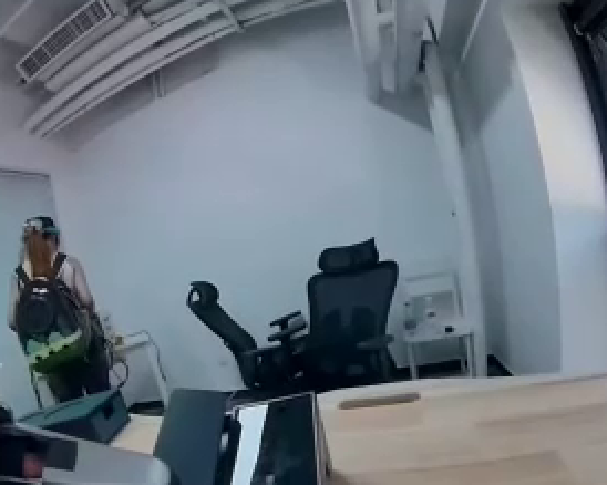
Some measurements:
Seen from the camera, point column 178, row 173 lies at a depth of 255 centimeters.
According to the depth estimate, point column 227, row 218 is 244 centimeters from the camera.
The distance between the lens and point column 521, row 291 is 140 centimeters.
